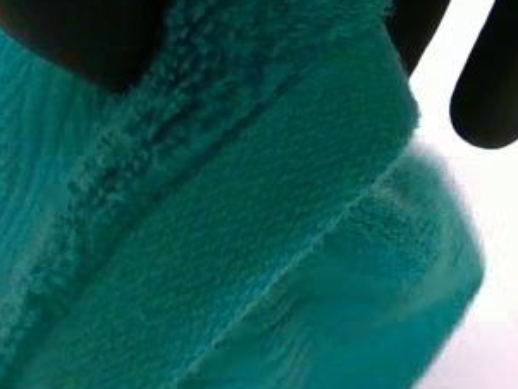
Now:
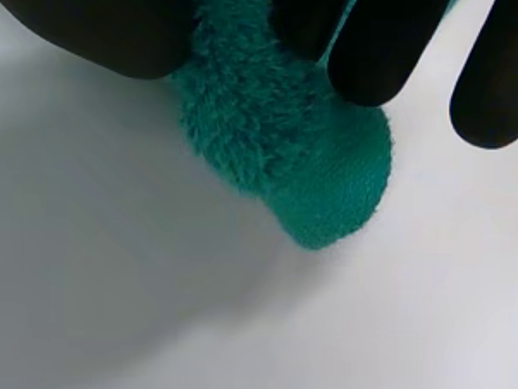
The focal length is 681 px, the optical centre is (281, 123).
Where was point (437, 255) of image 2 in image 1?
[480, 315]
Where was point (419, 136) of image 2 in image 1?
[475, 204]
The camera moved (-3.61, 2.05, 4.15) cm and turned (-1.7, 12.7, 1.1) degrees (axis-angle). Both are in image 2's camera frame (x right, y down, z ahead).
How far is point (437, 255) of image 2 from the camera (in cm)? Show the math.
In image 1: (480, 315)
Lens distortion: small
Corrected for the turn = (480, 315) rotated by (1.7, -12.7, -1.1) degrees = (326, 284)
Disparity in x = 326 − 437 = -111 px
Pixels from centre = 326 − 281 = 45 px
Depth = (focal length × move right − pixels from centre × move ahead) ÷ disparity = (681 × (-3.61) − 45 × 4.15) ÷ (-111) = (-2458.41 − 186.75) ÷ (-111) = -2645.16 ÷ (-111) = 23.8 cm
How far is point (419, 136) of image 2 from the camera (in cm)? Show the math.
In image 1: (475, 204)
Lens distortion: small
Corrected for the turn = (475, 204) rotated by (1.7, -12.7, -1.1) degrees = (320, 179)
Disparity in x = 320 − 419 = -99 px
Pixels from centre = 320 − 281 = 39 px
Depth = (focal length × move right − pixels from centre × move ahead) ÷ disparity = (681 × (-3.61) − 39 × 4.15) ÷ (-99) = (-2458.41 − 161.85) ÷ (-99) = -2620.26 ÷ (-99) = 26.5 cm
